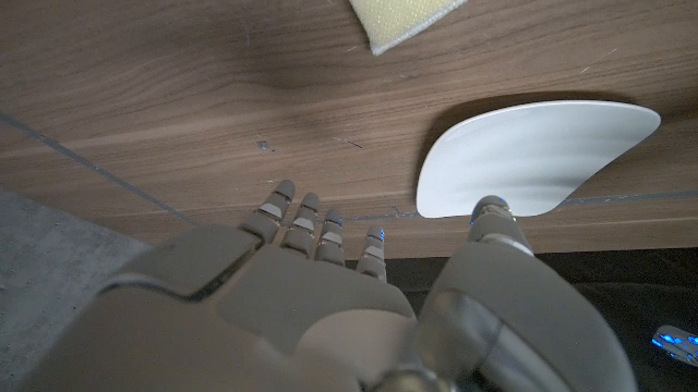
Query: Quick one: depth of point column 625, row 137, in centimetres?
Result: Looks like 24.3 cm.
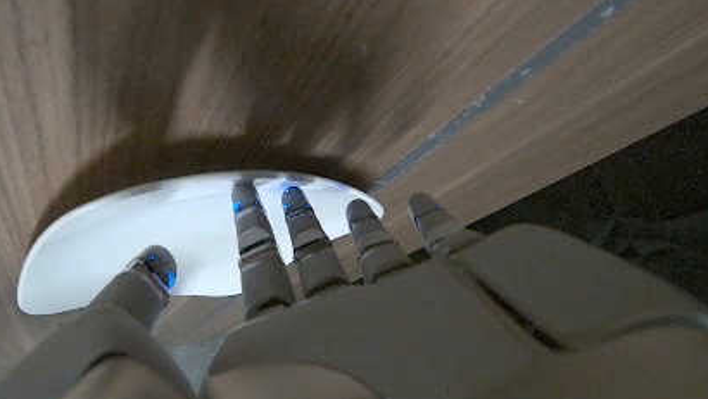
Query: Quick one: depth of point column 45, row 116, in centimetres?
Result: Looks like 12.0 cm.
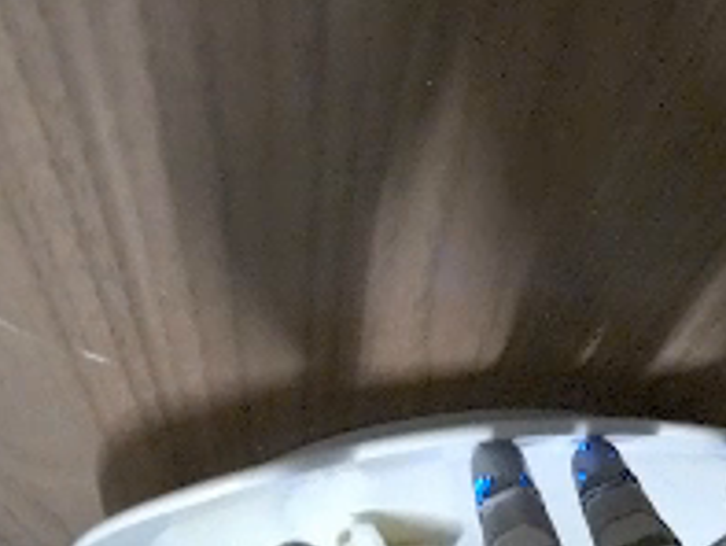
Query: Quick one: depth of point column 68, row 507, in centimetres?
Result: Looks like 24.4 cm.
